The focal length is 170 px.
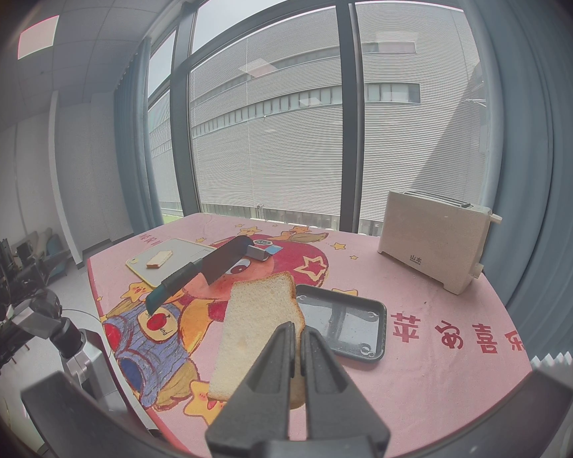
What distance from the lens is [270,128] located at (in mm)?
971

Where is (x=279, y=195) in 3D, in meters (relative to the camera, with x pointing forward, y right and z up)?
(1.106, -0.046, 0.213)

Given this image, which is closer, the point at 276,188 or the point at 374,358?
the point at 374,358

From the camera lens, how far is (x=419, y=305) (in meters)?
0.23

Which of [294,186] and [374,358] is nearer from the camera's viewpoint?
[374,358]

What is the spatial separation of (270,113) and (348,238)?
89.0 centimetres

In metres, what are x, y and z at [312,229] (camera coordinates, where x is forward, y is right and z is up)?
(0.581, 0.088, -0.002)

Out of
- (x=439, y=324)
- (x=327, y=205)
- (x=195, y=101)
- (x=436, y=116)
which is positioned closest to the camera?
(x=439, y=324)

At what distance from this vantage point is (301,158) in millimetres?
943

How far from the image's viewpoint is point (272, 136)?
986 millimetres

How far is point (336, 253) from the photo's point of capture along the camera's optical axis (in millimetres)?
419

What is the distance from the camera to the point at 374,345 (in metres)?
0.18

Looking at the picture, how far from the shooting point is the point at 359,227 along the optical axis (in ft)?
2.76

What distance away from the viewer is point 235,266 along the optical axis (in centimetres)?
38.8

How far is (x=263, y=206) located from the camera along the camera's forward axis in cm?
120.5

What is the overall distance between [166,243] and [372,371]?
643 mm

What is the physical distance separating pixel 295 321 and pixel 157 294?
0.24 metres

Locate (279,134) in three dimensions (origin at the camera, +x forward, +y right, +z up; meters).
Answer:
(0.956, -0.047, 0.558)

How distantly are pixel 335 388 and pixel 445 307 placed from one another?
12.23 inches

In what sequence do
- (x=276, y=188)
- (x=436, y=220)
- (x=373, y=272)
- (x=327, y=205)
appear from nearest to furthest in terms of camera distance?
1. (x=436, y=220)
2. (x=373, y=272)
3. (x=327, y=205)
4. (x=276, y=188)

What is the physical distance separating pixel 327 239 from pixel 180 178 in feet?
4.87

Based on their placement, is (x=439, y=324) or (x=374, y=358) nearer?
(x=374, y=358)

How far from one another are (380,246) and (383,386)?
1.061 ft
